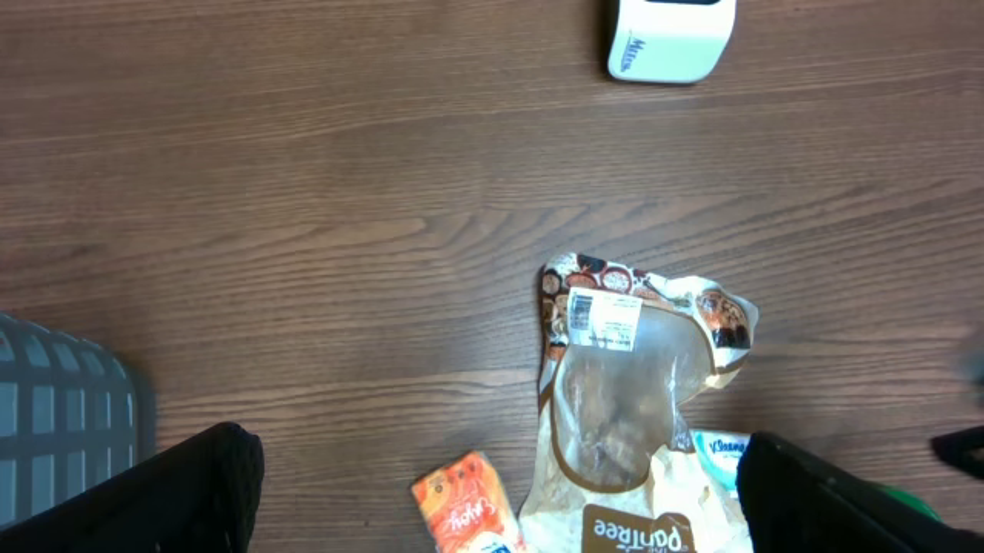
Is the robot's tool lined up with the white printed label at (603, 312), allowing 4.9 centimeters of error?
no
Sideways move to line up with the snack bag at (648, 332), please. (in cm) Count right as positive.
+9.6
How far must the jaws travel forward to reach the level of the white printed label at (603, 312)? (in cm)
21.2
